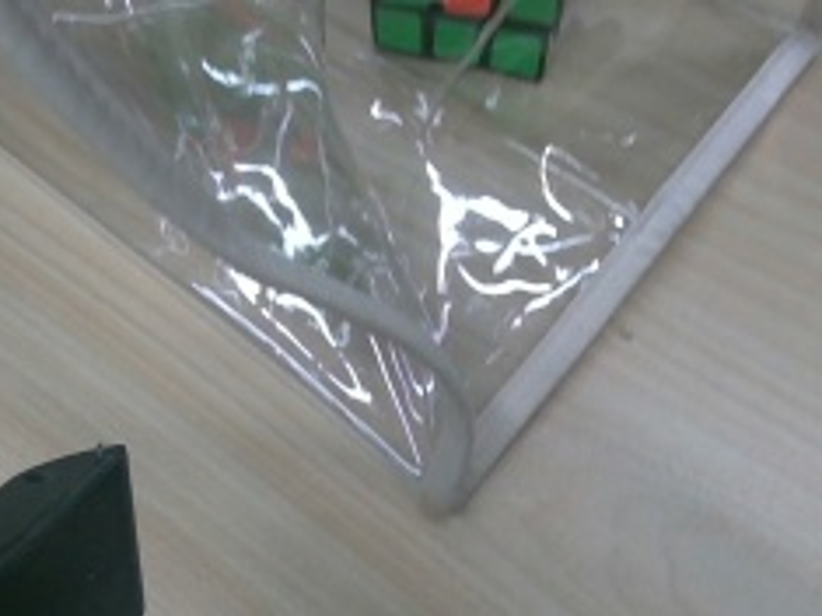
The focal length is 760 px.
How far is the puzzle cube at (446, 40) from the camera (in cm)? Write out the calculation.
Actual size ≈ 5.5 cm
Opposite edges: (376, 40), (550, 40)
Size in pixels = 550 − 376 = 174 px
Depth = focal length × actual size / size in pixels = 760 × 5.5 / 174 = 24.0 cm
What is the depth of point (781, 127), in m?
0.23
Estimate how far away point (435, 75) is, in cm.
23.8
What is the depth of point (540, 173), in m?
0.22
